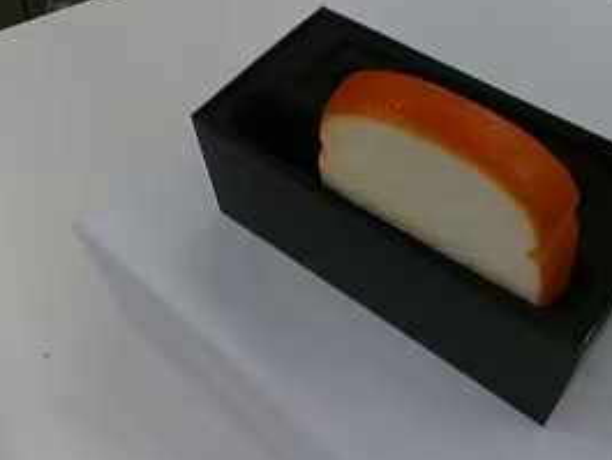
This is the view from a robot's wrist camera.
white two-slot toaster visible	No
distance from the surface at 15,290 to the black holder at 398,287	12 inches
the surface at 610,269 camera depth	10 inches
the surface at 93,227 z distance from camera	15 inches
